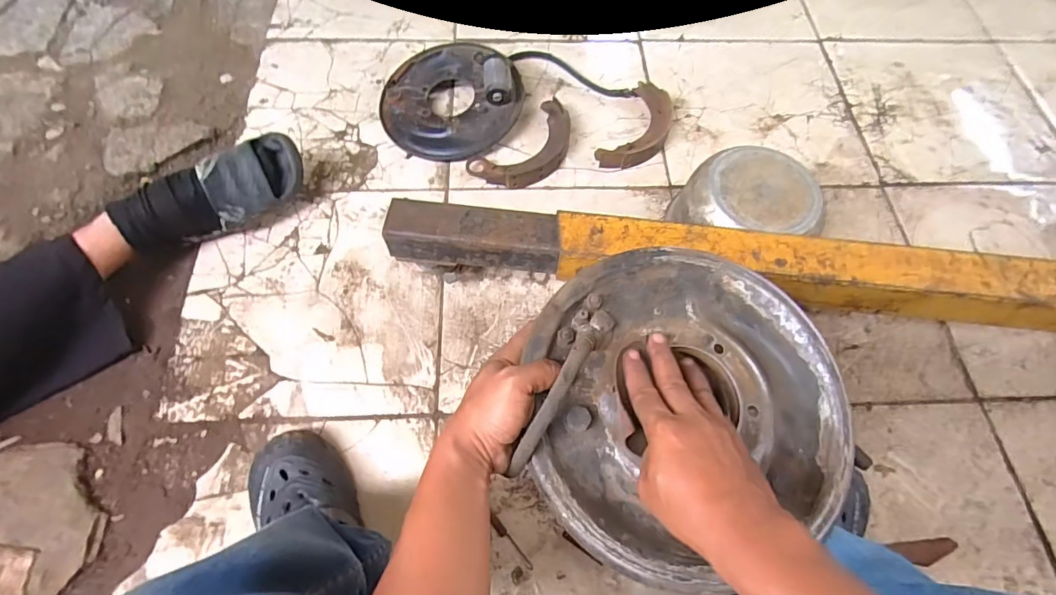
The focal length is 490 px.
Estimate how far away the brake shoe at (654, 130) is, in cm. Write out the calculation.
Edges: (653, 84), (601, 167)
Real size across the view ≈ 18.8 cm
Apparent size = √((653 − 601)² + (167 − 84)²) = 98 px
Distance = focal length × real size ÷ apparent size = 490 × 18.8 ÷ 98 = 94.0 cm
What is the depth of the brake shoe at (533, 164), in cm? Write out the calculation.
Edges: (470, 174), (561, 103)
Real size across the view ≈ 21.5 cm
Apparent size = √((561 − 470)² + (174 − 103)²) = 115 px
Distance = focal length × real size ÷ apparent size = 490 × 21.5 ÷ 115 = 91.6 cm
